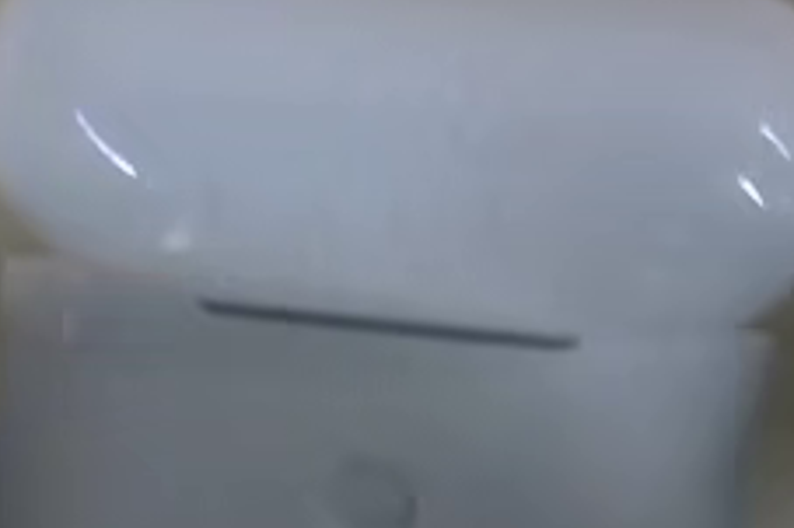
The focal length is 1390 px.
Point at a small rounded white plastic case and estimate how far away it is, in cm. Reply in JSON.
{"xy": [376, 389], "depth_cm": 8.4}
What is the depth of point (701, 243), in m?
0.08
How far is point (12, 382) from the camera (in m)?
0.09
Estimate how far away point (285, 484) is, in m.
0.09
